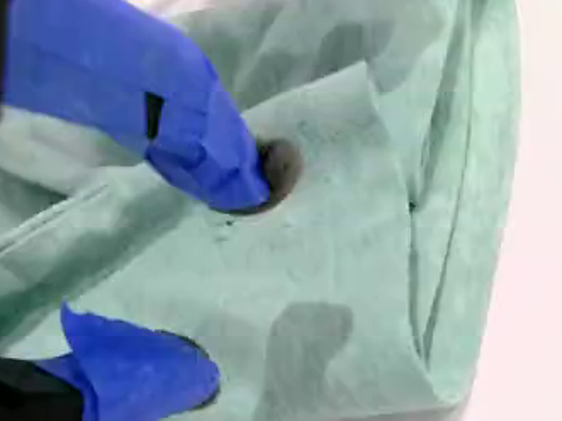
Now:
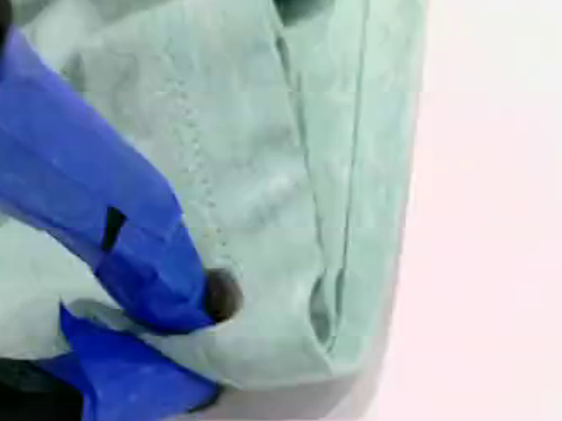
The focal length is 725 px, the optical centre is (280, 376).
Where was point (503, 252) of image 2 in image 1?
out of view
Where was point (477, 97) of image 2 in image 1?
out of view
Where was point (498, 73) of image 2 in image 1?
out of view
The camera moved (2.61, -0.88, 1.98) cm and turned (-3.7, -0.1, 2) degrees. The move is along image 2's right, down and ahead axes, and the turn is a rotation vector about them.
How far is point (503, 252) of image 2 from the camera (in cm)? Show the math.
In image 1: out of view, so can't triangulate
Estimated depth ≈ 13.0 cm
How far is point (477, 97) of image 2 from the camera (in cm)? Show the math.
In image 1: out of view, so can't triangulate
Estimated depth ≈ 14.4 cm
